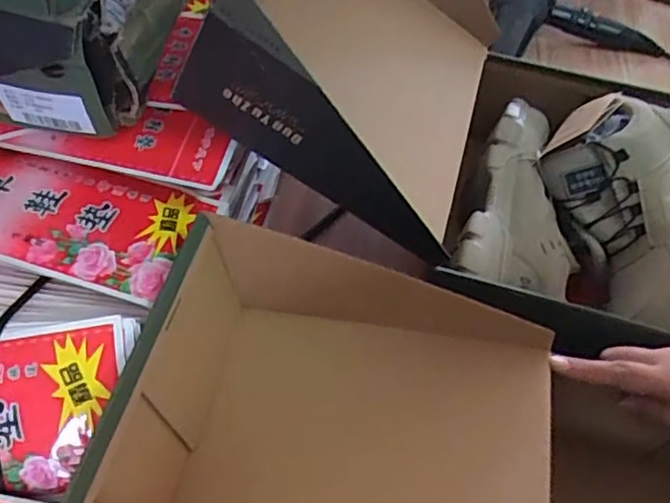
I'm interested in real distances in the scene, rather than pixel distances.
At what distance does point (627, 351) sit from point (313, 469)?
254mm

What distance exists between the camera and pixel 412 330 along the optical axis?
0.51 m

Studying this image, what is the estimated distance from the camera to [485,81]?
0.70 meters

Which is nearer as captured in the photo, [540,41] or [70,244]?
[70,244]

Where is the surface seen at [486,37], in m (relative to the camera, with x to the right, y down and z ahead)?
(0.166, -0.236, 0.694)

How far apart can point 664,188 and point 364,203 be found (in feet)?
0.99

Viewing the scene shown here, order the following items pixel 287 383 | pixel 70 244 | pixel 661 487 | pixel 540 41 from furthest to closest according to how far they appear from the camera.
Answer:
pixel 540 41, pixel 661 487, pixel 287 383, pixel 70 244

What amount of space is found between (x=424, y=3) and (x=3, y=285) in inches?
19.95

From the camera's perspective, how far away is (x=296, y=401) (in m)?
0.49

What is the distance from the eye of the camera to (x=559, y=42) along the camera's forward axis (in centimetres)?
93.5

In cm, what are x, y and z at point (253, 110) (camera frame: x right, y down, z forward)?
(-5.8, -9.9, 43.0)

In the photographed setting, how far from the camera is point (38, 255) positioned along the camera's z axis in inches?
16.73

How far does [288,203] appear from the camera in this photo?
0.66 metres

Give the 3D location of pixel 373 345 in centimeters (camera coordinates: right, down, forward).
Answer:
(3.0, 7.5, 50.5)

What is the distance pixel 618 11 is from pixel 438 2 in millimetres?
520

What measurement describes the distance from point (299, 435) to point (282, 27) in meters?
0.35

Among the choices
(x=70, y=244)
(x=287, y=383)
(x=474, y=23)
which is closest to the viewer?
(x=70, y=244)

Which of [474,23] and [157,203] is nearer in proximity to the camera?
[157,203]

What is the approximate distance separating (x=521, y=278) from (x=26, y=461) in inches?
16.65

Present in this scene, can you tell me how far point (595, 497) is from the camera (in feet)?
1.84

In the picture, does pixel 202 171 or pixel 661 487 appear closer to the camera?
pixel 202 171

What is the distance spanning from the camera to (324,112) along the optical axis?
1.376ft

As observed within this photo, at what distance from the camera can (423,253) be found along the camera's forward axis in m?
0.52
